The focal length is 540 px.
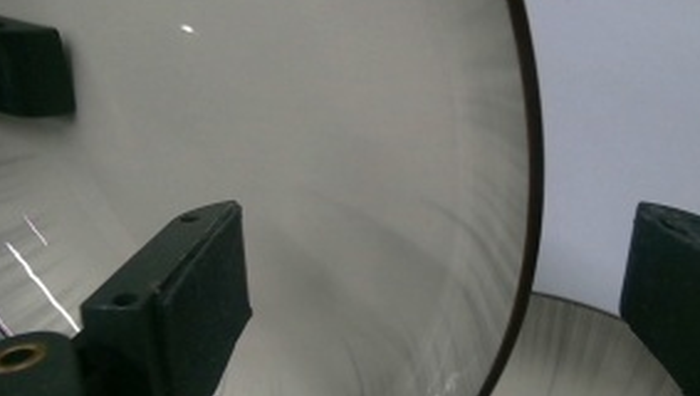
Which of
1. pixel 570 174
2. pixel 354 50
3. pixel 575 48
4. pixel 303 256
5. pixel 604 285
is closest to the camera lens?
pixel 354 50

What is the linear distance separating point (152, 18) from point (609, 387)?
0.154 metres

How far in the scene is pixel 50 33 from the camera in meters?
0.137

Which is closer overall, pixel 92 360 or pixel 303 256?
pixel 92 360

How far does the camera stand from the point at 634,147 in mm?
244

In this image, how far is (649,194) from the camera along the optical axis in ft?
0.727

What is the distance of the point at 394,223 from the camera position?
11.7cm

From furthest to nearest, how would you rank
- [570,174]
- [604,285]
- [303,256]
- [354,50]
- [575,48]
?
[575,48] → [570,174] → [604,285] → [303,256] → [354,50]

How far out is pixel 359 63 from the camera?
0.362 feet

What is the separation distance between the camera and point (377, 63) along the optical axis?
107mm

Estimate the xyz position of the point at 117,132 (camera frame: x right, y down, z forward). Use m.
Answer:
(-0.062, -0.017, 0.151)

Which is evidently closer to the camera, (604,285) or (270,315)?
(270,315)

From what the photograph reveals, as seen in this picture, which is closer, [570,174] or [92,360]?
[92,360]

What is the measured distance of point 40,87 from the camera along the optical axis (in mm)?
141

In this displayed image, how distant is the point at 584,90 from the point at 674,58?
0.178 feet

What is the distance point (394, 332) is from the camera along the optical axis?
11.8cm

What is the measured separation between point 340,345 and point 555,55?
25.2 centimetres

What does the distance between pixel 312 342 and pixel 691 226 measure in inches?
3.52

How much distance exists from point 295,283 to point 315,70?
5.3 centimetres

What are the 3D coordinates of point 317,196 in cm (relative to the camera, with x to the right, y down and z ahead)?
(-0.7, 0.0, 12.9)

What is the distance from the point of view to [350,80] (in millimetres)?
113

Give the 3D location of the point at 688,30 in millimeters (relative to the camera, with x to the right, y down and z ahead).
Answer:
(196, -97, 299)
